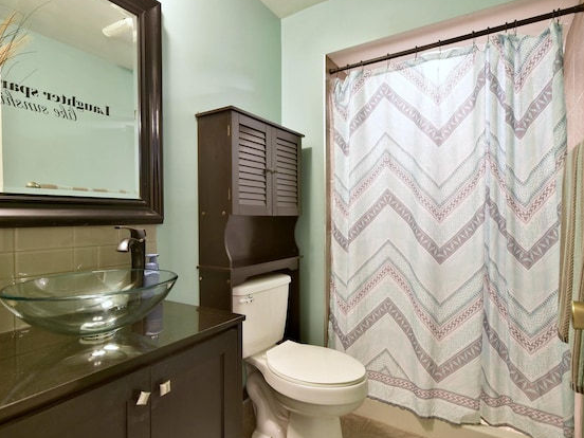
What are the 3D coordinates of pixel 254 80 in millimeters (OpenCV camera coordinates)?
(-219, -814, 1890)

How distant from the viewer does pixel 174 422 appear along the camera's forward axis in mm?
815

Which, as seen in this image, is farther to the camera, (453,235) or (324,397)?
(453,235)

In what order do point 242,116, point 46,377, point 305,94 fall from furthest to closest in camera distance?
point 305,94 > point 242,116 > point 46,377

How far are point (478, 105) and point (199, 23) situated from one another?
1410 millimetres

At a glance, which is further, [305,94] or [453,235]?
[305,94]

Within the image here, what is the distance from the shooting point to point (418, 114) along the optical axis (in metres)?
1.68

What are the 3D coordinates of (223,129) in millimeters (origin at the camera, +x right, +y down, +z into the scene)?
(-308, -406, 1462)

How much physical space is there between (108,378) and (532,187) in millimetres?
1725

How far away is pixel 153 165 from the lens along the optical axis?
131cm

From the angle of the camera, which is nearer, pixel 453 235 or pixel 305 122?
pixel 453 235

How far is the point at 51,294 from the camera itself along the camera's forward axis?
99 cm

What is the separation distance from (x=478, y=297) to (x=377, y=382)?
2.41 feet

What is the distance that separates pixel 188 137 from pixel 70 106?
0.48m

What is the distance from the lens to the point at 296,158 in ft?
6.25

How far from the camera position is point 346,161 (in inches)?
74.9

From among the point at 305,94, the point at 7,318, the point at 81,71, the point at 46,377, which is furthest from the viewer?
the point at 305,94

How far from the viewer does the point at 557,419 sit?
136cm

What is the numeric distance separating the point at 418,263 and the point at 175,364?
128cm

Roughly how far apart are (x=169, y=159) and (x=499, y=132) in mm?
1541

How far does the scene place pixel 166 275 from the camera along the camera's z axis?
3.73 feet

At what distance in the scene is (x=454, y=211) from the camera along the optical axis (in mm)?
1583

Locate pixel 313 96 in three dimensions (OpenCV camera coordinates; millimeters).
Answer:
(138, -762, 1986)
